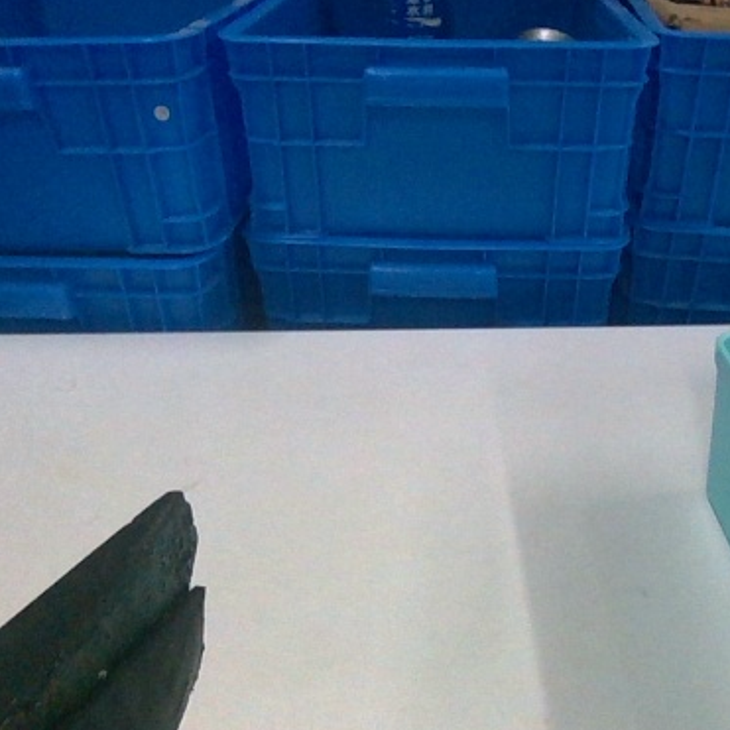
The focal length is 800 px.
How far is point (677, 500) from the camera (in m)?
0.454
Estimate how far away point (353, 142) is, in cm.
59.7
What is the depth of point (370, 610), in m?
0.388
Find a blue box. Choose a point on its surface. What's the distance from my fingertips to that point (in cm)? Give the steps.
Where the fingertips would meet: pixel (527, 502), depth ≈ 10.0 cm
Blue box: pixel (481, 134), depth ≈ 59.2 cm
Forward = object depth − fingertip depth = 59.2 − 10.0 = 49.2 cm
Right of the fingertips ≈ 0.8 cm
Down from the fingertips ≈ -16.2 cm
Straight-line distance = √(forward² + right² + down²) = √(49.2² + 0.8² + (-16.2)²) = 51.8 cm
